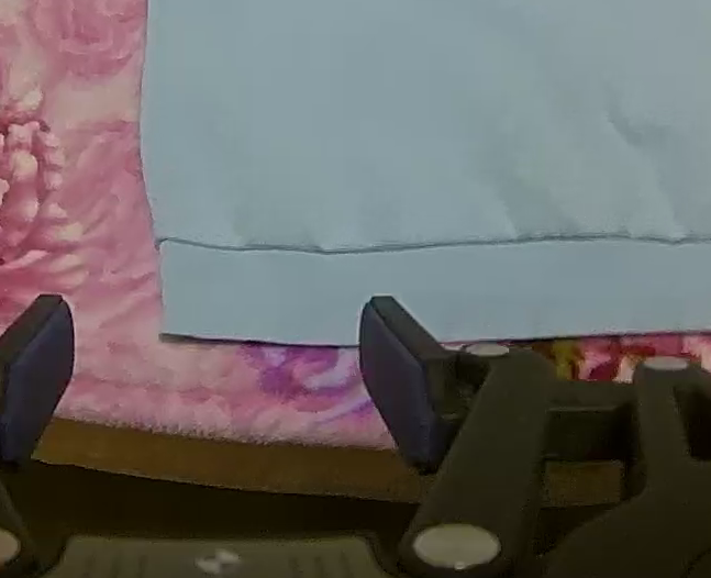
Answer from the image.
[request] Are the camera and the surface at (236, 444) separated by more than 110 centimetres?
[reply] no
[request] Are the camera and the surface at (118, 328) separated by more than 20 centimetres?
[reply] yes
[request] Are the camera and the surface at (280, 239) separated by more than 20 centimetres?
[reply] yes
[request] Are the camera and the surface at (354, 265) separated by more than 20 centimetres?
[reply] yes
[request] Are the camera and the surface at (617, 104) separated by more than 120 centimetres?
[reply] no
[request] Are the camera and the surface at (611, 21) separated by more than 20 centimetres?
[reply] yes
